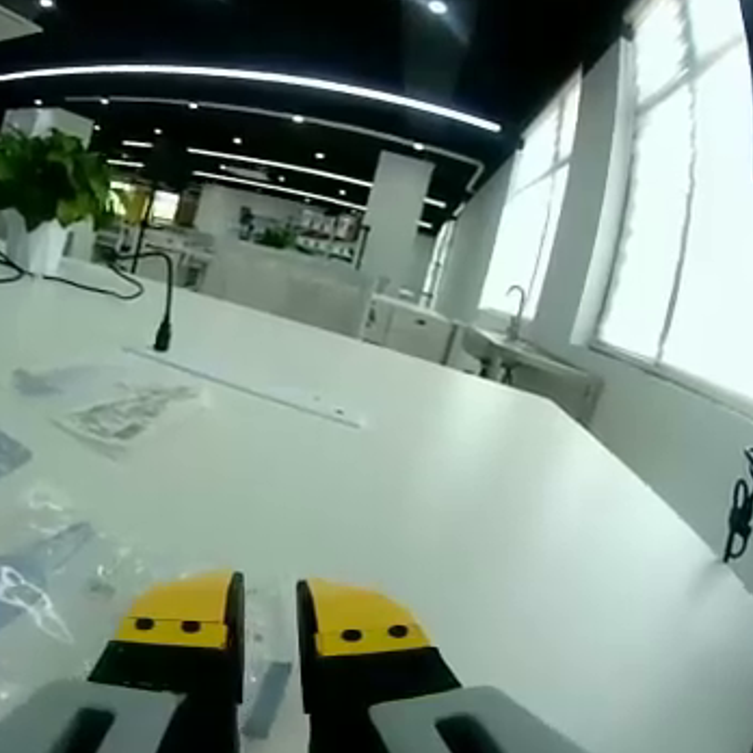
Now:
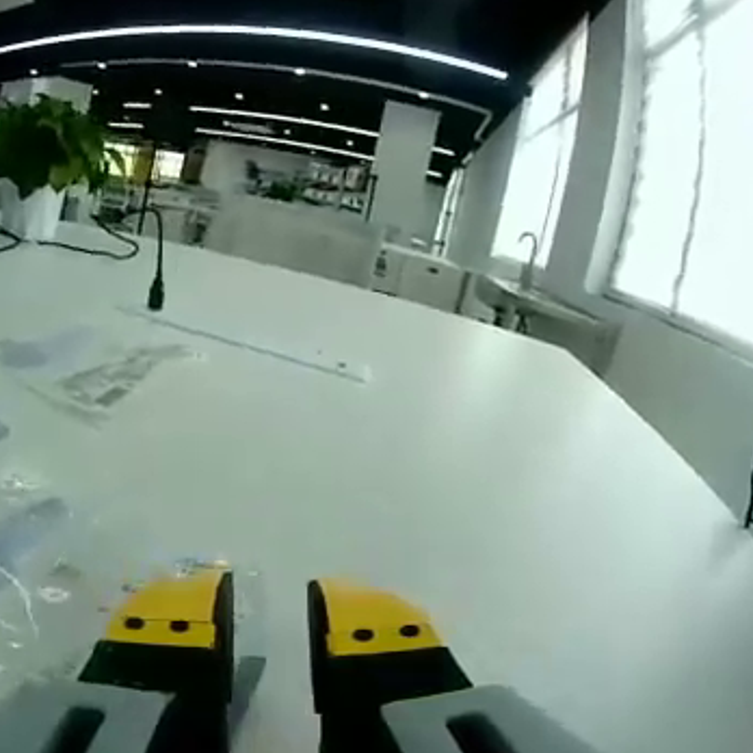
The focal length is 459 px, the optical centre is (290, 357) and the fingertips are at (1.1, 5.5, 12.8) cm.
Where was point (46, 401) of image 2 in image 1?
[65, 431]
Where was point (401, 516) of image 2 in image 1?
[400, 549]
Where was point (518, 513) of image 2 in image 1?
[507, 549]
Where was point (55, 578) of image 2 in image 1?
[86, 598]
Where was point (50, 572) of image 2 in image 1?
[82, 592]
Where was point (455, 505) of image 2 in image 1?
[449, 540]
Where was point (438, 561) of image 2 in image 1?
[434, 589]
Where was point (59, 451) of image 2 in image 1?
[81, 478]
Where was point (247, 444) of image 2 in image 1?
[257, 481]
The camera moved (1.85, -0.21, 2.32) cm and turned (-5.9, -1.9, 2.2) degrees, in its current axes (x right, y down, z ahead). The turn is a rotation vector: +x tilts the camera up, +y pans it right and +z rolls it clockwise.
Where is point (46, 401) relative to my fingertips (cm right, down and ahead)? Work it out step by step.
Match in image 1: (65, 431)
Lens distortion: too large to triangulate
Estimated depth: about 28.3 cm
Right of the camera: about -16.8 cm
Down from the camera: about 3.0 cm
From the fingertips = (right, down, depth) - fingertips = (-16.8, 3.0, 28.3) - (1.1, 5.5, 12.8) = (-17.9, -2.5, 15.5) cm
Would closing now pinch that exact spot? no
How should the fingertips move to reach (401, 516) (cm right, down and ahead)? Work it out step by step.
Match in image 1: (400, 549)
Lens distortion: too large to triangulate
Estimated depth: about 25.4 cm
Right of the camera: about 6.5 cm
Down from the camera: about 9.3 cm
From the fingertips = (right, down, depth) - fingertips = (6.5, 9.3, 25.4) - (1.1, 5.5, 12.8) = (5.4, 3.8, 12.6) cm
Would closing now pinch that exact spot? no
